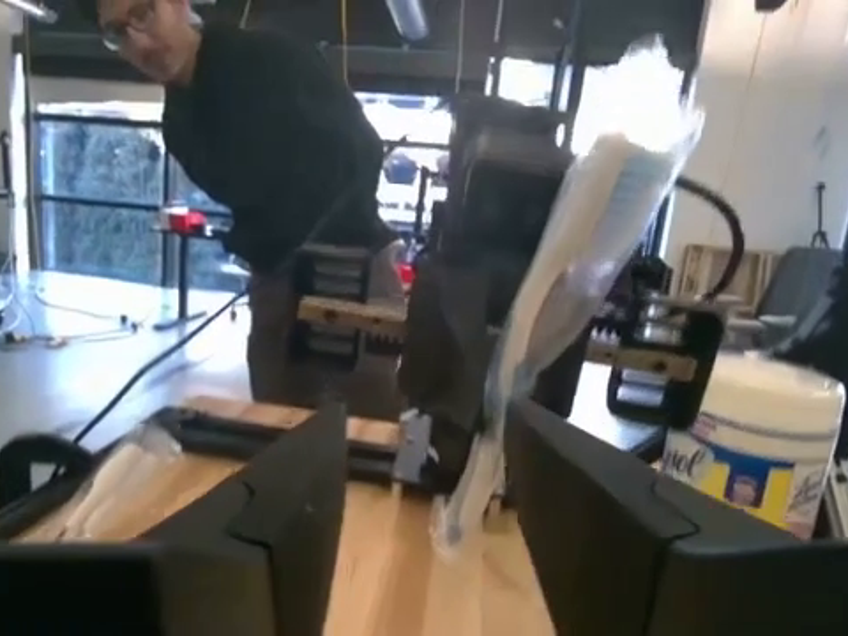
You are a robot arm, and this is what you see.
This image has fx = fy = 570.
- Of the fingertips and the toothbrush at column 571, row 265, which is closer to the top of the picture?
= the toothbrush at column 571, row 265
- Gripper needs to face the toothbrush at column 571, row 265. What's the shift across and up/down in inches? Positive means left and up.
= -1.3, +1.0
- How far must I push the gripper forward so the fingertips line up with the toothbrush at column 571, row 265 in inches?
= 1.0
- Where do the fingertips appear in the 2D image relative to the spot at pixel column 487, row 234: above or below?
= below
